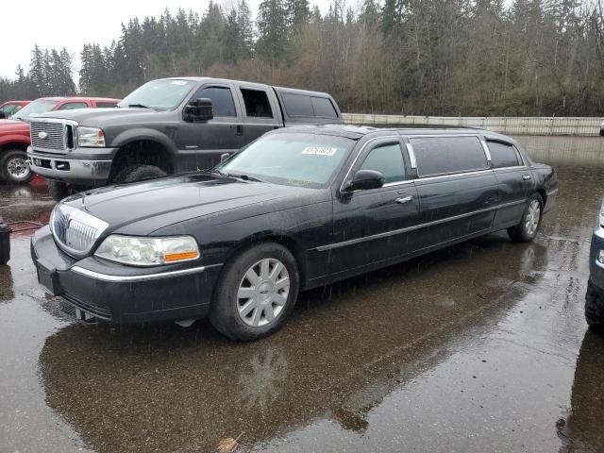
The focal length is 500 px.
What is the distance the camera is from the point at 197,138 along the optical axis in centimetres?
739

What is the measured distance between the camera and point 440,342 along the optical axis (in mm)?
3705

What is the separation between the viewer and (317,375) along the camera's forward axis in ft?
10.5

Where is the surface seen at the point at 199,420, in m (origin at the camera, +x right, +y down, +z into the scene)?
(-0.55, 1.05, 2.68)

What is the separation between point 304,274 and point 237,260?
68 cm

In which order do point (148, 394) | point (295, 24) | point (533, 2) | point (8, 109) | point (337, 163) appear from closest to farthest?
1. point (148, 394)
2. point (337, 163)
3. point (8, 109)
4. point (533, 2)
5. point (295, 24)

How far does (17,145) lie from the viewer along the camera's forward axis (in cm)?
997

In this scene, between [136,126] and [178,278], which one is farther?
[136,126]

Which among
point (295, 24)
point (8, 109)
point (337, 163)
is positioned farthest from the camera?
point (295, 24)

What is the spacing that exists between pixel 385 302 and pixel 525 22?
181ft

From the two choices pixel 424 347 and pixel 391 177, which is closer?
pixel 424 347

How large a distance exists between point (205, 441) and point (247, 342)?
3.51 ft

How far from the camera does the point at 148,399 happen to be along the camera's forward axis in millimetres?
2859

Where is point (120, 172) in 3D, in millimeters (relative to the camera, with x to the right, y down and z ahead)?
(-2499, -747, 6832)

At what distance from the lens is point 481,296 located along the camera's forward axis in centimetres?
466

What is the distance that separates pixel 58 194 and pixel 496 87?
49.0m

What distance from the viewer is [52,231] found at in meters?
3.81

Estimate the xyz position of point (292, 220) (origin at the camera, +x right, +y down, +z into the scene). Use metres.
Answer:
(-0.07, -0.05, 3.71)

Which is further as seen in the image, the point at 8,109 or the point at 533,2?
the point at 533,2

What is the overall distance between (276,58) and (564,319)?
71489 millimetres

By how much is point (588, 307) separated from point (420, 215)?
160 cm

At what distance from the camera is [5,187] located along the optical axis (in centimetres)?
990

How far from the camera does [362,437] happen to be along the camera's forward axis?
2.57 m
